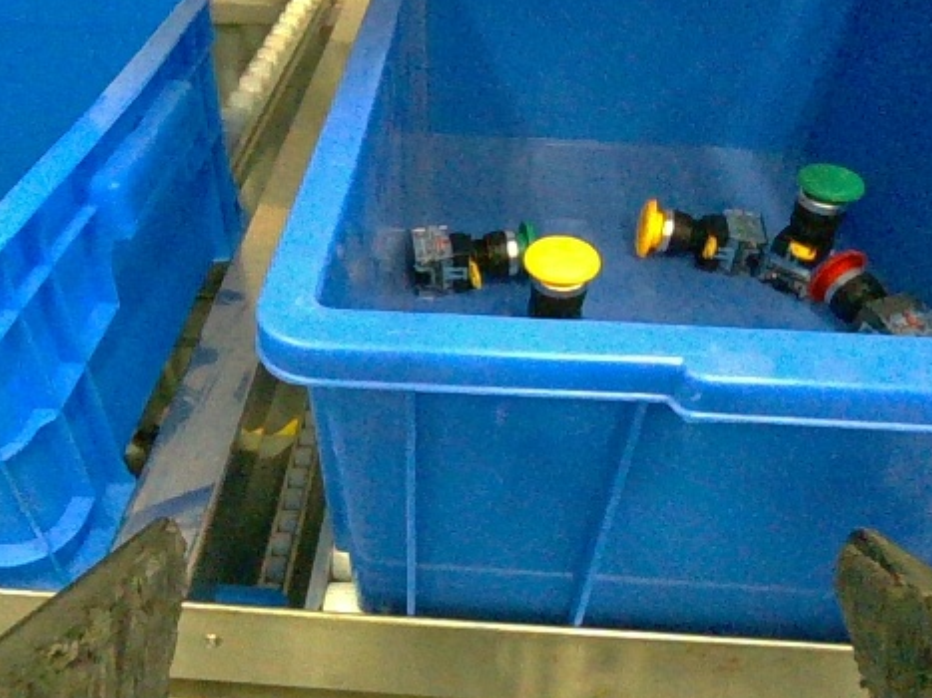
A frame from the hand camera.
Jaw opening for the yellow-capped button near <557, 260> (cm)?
4.0
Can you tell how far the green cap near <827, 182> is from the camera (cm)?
49.5
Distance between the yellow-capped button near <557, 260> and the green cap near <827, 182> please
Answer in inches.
8.0
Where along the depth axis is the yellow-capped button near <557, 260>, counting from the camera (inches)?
16.7
